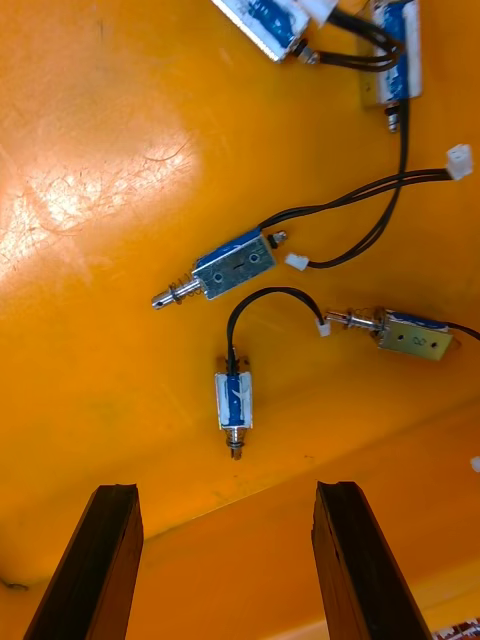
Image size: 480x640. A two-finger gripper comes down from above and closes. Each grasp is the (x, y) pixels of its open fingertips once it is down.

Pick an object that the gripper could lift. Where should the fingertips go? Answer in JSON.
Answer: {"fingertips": [[248, 193], [293, 275]]}

